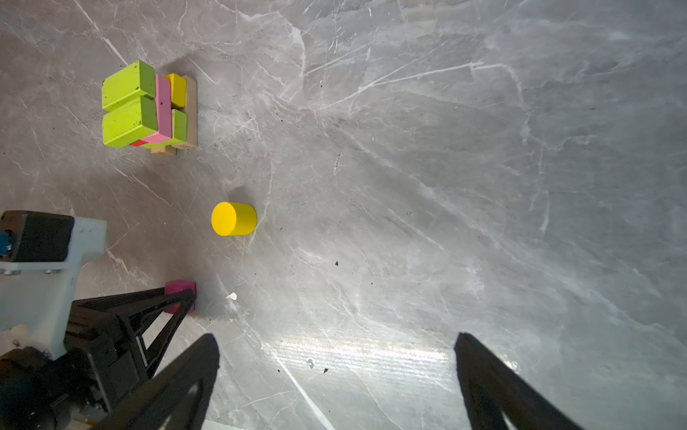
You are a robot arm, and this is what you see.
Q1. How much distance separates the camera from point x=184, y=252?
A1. 28.1 cm

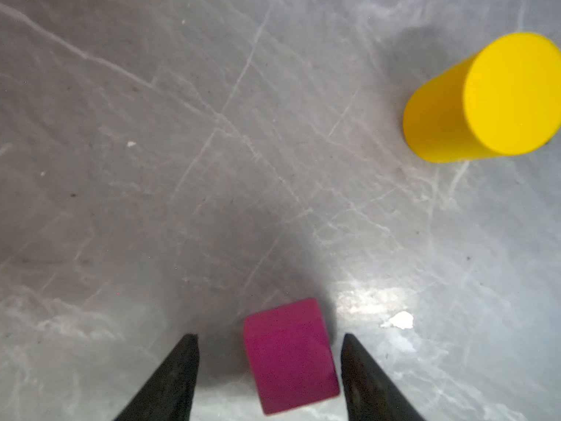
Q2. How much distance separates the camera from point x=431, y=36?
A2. 9.6 cm

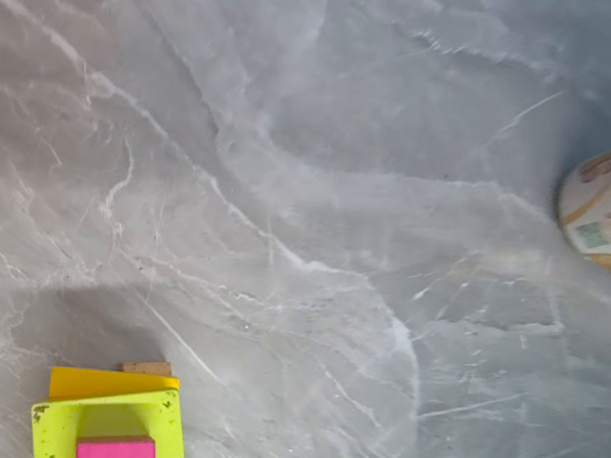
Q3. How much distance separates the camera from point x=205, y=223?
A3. 28.7 cm

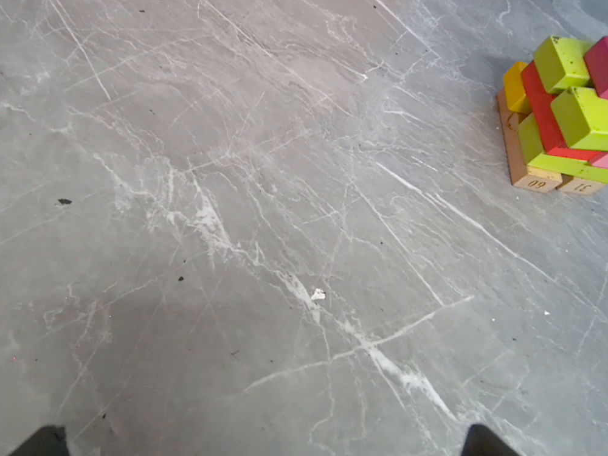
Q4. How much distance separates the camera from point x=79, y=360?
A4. 17.4 cm

